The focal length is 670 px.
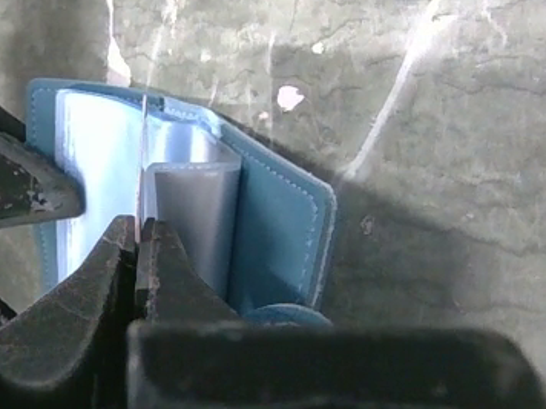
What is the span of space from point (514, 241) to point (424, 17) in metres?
0.048

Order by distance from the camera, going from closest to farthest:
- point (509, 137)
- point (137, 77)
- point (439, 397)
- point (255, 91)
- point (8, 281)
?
1. point (439, 397)
2. point (509, 137)
3. point (255, 91)
4. point (137, 77)
5. point (8, 281)

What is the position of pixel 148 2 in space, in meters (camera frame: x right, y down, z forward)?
(-0.040, -0.064, 0.204)

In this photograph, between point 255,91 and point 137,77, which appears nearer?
point 255,91

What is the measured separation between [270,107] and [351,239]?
1.58 inches

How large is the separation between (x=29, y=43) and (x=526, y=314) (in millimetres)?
216

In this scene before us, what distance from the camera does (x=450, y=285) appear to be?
149 millimetres

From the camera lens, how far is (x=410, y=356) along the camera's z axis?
35 millimetres

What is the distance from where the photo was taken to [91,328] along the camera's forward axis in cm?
8.3

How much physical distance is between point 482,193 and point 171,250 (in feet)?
0.209

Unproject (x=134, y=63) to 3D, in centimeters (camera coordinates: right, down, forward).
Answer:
(-4.6, -4.7, 21.5)

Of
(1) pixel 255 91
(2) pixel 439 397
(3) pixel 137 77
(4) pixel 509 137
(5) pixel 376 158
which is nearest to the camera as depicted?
(2) pixel 439 397

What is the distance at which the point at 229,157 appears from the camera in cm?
17.6

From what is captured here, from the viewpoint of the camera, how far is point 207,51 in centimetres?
18.9

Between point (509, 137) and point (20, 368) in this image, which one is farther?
point (509, 137)

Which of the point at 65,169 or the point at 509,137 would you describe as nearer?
the point at 509,137

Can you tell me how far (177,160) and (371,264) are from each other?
0.062 meters

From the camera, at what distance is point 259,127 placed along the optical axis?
0.180 m

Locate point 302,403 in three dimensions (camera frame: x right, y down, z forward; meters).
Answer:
(0.001, 0.009, 0.033)

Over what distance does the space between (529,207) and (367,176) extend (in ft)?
0.121

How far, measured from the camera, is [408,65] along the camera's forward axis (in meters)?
0.146

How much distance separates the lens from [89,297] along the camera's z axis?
9.4cm

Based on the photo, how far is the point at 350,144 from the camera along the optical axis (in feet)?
0.526
